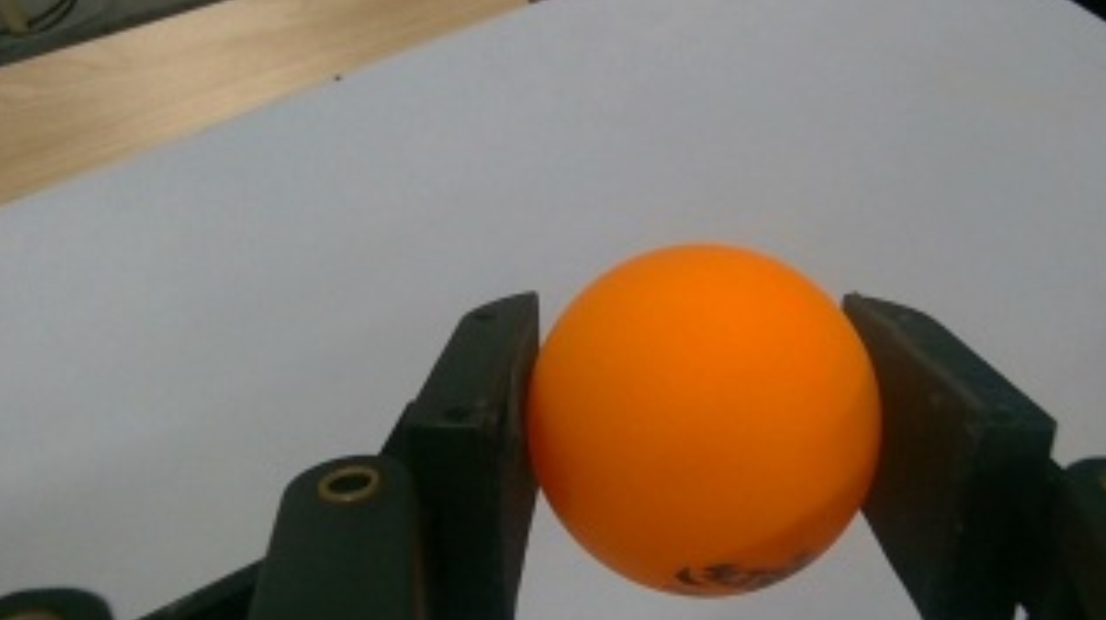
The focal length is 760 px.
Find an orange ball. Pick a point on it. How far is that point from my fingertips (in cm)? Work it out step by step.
Where the fingertips would meet: pixel (680, 360), depth: about 11.2 cm
Orange ball: pixel (701, 418), depth: about 7.9 cm
Forward = object depth - fingertip depth = 7.9 - 11.2 = -3.3 cm
Right of the fingertips: about -0.1 cm
Down from the fingertips: about 0.5 cm
Total distance = sqrt(forward^2 + right^2 + down^2) = sqrt((-3.3)^2 + (-0.1)^2 + 0.5^2) = 3.3 cm
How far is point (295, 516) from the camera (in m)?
0.067
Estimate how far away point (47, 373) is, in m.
0.239
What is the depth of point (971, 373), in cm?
8.2
